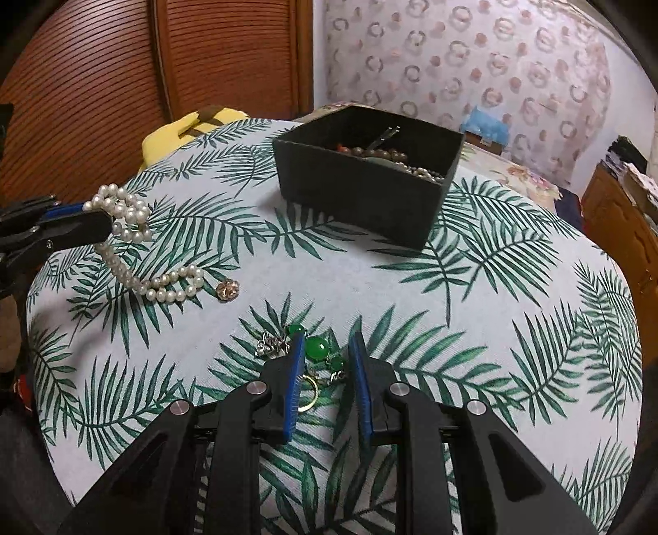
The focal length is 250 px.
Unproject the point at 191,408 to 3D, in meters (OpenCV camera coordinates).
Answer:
(-0.043, 0.041, 0.064)

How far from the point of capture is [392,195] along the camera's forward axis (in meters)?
0.146

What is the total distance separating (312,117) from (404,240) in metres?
1.153

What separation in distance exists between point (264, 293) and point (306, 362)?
0.168 feet

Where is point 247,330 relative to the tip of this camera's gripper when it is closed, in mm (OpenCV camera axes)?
(-46, -7, 6)

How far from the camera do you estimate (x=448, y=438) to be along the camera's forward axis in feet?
0.207

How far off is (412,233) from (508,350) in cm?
9.9

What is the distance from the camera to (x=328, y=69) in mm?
1650

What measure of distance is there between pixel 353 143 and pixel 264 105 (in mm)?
1025

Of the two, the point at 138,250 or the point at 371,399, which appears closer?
the point at 371,399

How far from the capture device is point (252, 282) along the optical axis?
0.512 ft

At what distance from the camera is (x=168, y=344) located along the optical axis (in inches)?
5.06

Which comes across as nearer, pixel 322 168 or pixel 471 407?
pixel 471 407

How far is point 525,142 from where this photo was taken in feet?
4.059

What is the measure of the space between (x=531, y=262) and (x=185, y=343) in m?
0.263

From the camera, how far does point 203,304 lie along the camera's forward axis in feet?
0.479

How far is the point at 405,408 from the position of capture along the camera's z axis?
0.069 m

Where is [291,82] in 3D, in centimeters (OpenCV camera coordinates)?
(-18.7, -100.3, 100.5)

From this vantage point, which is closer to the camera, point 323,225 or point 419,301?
point 419,301

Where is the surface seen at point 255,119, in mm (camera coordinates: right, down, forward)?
(-126, -273, 363)

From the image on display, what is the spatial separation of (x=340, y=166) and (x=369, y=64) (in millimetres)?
2118

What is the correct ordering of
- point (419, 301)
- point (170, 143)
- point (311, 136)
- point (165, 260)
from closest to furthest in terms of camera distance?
1. point (419, 301)
2. point (165, 260)
3. point (311, 136)
4. point (170, 143)

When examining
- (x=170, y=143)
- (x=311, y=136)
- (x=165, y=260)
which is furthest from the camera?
(x=170, y=143)

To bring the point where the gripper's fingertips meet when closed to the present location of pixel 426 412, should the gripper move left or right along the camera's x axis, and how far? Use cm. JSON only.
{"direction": "right", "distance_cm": 2.9}

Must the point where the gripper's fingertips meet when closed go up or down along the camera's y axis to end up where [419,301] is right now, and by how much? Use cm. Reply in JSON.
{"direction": "up", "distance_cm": 2.2}

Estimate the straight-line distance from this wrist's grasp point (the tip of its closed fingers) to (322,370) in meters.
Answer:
0.013

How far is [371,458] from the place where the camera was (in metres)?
0.094
